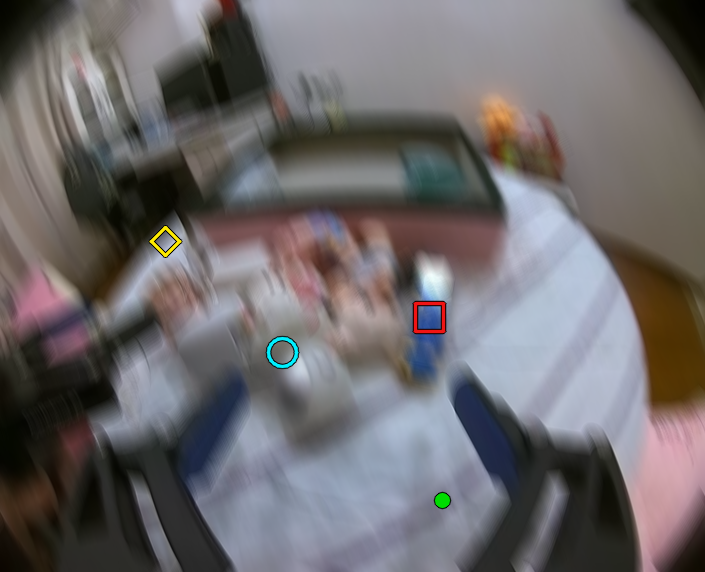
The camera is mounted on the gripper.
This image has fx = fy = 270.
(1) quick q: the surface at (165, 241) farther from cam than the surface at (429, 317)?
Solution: Yes.
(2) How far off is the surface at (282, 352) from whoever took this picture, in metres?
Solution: 0.14 m.
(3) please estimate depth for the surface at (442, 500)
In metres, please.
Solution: 0.10 m.
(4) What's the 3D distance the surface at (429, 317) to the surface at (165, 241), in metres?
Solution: 0.33 m.
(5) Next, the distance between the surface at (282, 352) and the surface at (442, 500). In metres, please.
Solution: 0.11 m.
